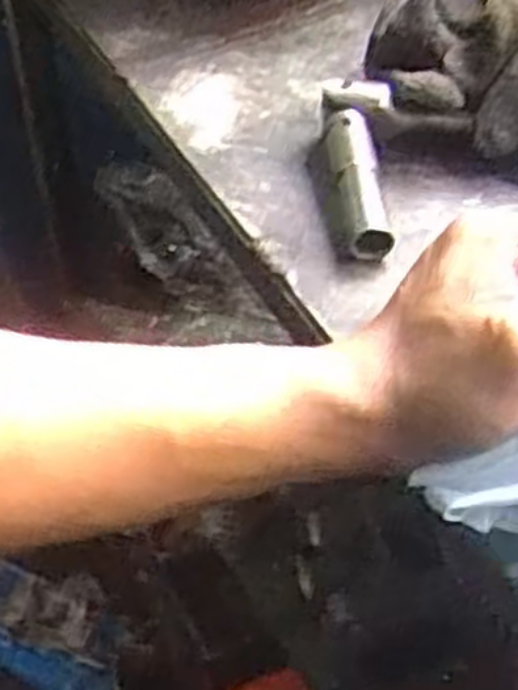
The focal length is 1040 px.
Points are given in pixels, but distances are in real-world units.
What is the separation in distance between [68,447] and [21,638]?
107.9cm

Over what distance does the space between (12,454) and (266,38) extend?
33.8 cm

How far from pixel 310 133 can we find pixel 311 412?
22.1cm

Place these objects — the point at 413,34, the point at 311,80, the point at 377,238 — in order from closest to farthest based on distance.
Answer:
the point at 377,238, the point at 413,34, the point at 311,80

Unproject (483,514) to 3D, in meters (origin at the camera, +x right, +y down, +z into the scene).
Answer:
(0.076, 0.057, 0.350)

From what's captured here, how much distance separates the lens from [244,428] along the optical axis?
0.325 m

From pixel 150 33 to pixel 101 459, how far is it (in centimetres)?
33.6

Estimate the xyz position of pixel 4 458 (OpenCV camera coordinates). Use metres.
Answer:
(-0.075, 0.033, 0.310)

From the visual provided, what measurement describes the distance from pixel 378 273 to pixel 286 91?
148 mm

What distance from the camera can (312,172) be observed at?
481mm

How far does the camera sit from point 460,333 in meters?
0.315

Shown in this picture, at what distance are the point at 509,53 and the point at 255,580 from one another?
1.450ft

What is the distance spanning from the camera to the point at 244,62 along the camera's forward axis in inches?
22.04

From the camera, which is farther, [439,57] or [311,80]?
[311,80]

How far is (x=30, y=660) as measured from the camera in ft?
4.249

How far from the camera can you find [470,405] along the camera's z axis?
316 millimetres

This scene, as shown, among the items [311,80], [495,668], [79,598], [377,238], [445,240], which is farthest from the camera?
[79,598]

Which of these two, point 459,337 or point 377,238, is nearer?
point 459,337

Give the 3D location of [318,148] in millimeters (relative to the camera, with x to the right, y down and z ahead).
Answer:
(28, -93, 490)

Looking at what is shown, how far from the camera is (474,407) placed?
1.038ft

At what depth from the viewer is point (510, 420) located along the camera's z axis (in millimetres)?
318

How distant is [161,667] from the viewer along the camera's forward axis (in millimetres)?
1225

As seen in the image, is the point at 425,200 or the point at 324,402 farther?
the point at 425,200
